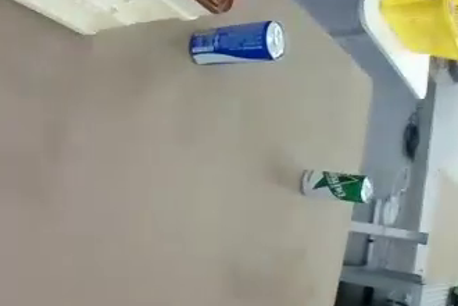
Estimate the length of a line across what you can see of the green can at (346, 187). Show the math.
True span ~ 14.3 cm
Endpoints: (301, 182), (373, 190)
Apparent span = sqrt((373 - 301)**2 + (190 - 182)**2) = 72 px
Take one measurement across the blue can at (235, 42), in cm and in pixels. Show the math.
True span ~ 4.8 cm
Endpoints: (235, 26), (237, 62)
Apparent span = sqrt((237 - 235)**2 + (62 - 26)**2) = 36 px
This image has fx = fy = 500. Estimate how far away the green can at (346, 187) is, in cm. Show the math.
Distance = focal length * true span / apparent span = 500 * 14.3 / 72 = 99.3 cm
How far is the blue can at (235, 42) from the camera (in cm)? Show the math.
Distance = focal length * true span / apparent span = 500 * 4.8 / 36 = 66.7 cm
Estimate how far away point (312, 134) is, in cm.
98.8
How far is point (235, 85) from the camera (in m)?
0.774
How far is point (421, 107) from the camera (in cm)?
451.2
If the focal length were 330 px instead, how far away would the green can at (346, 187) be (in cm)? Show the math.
Distance = focal length * true span / apparent span = 330 * 14.3 / 72 = 65.5 cm
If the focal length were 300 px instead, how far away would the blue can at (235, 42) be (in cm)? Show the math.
Distance = focal length * true span / apparent span = 300 * 4.8 / 36 = 40.0 cm
